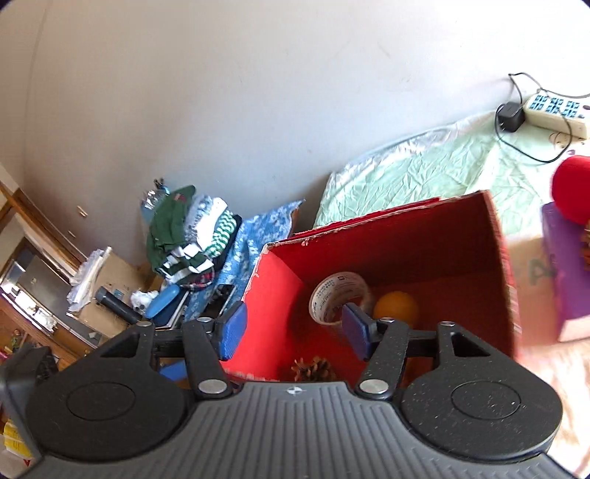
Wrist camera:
A string stretched from pixel <199, 97> to pixel <94, 238> would measure 149.6cm.
Comparing how far pixel <94, 238> and pixel <382, 72> are from the camera, the nearer is pixel <382, 72>.
Looking at pixel <429, 313> and pixel <377, 175>, what sits nearer the lens is pixel <429, 313>.
From pixel <441, 337> to pixel <365, 52> it is 57.2cm.
Between pixel <365, 52> and pixel <199, 97>, the object deeper in the scene is pixel <199, 97>.
The real-world distance between pixel <377, 175> and pixel <429, 313> is approximately 34.7cm.
In camera coordinates, pixel <441, 337> has a depth of 7.4cm.
